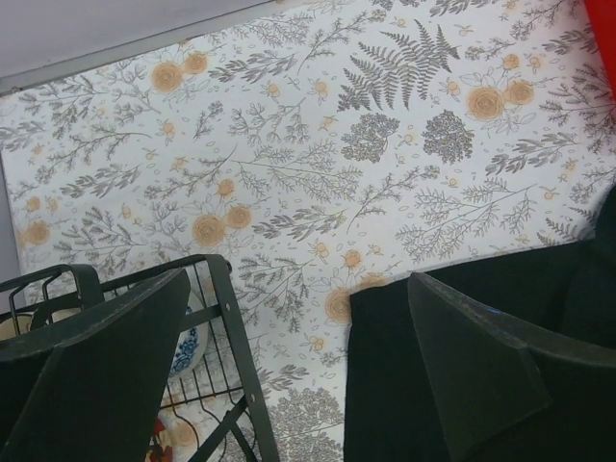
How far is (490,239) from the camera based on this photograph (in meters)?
0.43

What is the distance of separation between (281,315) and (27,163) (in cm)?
38.2

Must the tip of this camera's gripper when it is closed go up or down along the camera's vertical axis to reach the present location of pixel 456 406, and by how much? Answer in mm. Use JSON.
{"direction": "down", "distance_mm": 30}

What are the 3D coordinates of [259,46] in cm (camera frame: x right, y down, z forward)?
(-5.1, -23.3, 46.6)

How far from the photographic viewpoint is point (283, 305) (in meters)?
0.44

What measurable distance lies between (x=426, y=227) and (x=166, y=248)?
0.31m

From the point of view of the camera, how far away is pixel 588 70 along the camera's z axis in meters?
0.43

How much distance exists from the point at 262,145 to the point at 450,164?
0.733 feet

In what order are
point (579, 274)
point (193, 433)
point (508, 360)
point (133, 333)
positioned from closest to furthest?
point (508, 360) → point (133, 333) → point (579, 274) → point (193, 433)

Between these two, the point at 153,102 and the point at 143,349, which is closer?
the point at 143,349

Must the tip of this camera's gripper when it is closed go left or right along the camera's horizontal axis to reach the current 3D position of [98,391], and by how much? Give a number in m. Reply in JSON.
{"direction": "left", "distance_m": 0.045}

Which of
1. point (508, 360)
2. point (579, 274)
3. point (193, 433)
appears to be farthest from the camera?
point (193, 433)

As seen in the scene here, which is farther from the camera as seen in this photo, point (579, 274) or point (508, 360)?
point (579, 274)

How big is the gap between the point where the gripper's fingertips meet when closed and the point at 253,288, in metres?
0.31

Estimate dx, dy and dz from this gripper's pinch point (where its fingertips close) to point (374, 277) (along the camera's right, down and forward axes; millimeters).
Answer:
(87, 32, 286)

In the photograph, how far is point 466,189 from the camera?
0.43 metres

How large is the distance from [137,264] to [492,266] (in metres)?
0.42

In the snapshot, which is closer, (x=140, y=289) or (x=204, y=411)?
(x=140, y=289)

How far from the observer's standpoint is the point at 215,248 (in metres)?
0.45

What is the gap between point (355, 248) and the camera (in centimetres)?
44.0

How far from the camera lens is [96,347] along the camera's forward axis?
0.09 metres

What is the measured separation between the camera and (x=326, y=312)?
43.8 centimetres

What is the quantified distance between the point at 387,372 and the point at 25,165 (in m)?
0.52

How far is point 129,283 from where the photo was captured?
43.7cm

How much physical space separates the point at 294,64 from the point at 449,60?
0.607 feet

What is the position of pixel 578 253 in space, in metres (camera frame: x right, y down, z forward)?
(0.307, 0.021, 0.412)

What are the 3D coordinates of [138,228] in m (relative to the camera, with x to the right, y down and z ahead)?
(-0.200, -0.007, 0.464)
